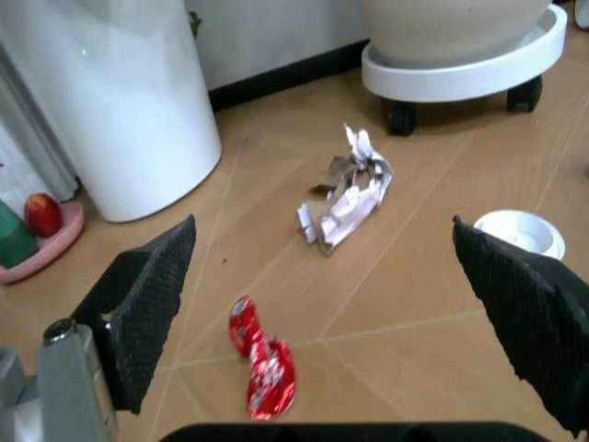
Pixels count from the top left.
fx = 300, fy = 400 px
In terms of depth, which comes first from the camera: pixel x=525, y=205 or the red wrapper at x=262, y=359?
The red wrapper at x=262, y=359.
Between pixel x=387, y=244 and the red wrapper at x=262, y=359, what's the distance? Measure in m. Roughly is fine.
About 0.24 meters.
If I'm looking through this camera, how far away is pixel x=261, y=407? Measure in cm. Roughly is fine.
About 31 centimeters.
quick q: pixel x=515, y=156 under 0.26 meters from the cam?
No.
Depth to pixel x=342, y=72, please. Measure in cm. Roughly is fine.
About 105 centimeters.
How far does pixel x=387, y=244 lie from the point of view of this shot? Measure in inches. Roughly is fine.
About 18 inches.
